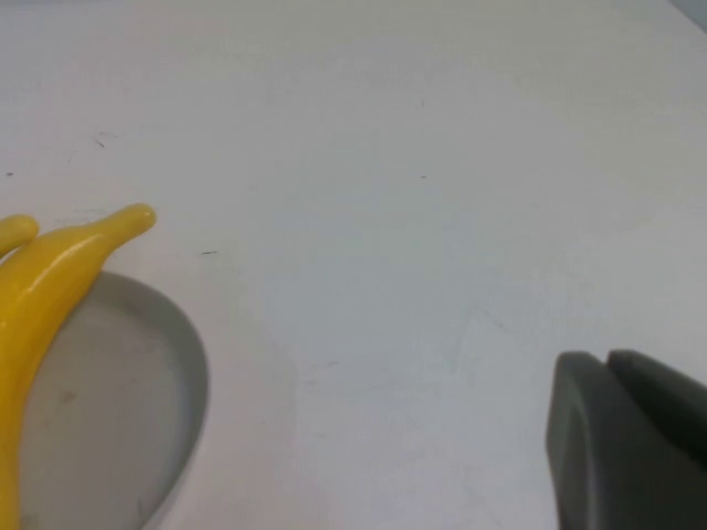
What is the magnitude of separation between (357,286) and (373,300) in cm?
1.4

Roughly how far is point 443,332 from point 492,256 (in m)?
0.067

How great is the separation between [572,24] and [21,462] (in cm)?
57.1

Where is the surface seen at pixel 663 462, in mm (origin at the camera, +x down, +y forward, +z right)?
(22, 83, 38)

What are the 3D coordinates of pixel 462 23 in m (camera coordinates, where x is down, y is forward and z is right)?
(-0.236, 0.622, 0.102)

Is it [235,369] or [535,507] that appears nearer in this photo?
[535,507]

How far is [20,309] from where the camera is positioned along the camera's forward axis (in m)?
0.327

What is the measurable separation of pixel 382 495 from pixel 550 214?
0.213 meters

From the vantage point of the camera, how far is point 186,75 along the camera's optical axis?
1.785 ft

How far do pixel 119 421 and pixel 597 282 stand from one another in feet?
0.807

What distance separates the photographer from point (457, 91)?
52.1 cm

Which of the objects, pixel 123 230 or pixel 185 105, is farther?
pixel 185 105

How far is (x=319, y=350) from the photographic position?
0.321m

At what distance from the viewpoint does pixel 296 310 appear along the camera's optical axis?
0.340 metres

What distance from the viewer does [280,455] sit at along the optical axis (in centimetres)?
27.7

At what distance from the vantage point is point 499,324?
0.333m

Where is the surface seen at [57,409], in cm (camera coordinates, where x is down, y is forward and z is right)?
(5.7, 29.5, -12.8)

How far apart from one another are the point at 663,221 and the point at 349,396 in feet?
0.737

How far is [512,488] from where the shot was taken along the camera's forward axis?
0.872ft

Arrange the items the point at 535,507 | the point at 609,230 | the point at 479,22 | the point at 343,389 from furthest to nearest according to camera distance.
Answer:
the point at 479,22
the point at 609,230
the point at 343,389
the point at 535,507

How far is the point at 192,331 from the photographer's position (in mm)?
329

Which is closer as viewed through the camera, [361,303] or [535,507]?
[535,507]

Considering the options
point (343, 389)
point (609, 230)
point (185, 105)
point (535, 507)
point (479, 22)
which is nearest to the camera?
point (535, 507)
